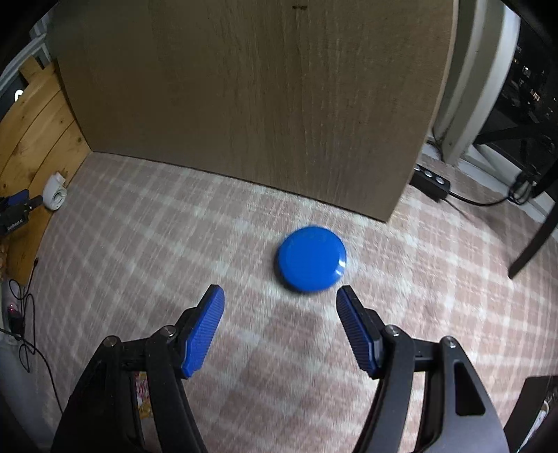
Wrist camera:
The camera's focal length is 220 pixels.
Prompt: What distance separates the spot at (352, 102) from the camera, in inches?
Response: Approximately 4.3 inches.

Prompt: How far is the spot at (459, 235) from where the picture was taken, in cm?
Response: Approximately 16.5 centimetres.

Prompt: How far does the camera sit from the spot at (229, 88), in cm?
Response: Approximately 12.8 centimetres.

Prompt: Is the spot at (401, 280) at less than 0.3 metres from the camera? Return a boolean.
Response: True

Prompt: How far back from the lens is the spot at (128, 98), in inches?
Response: Approximately 6.2 inches.

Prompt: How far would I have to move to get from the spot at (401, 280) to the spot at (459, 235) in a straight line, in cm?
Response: Approximately 9.1 centimetres.

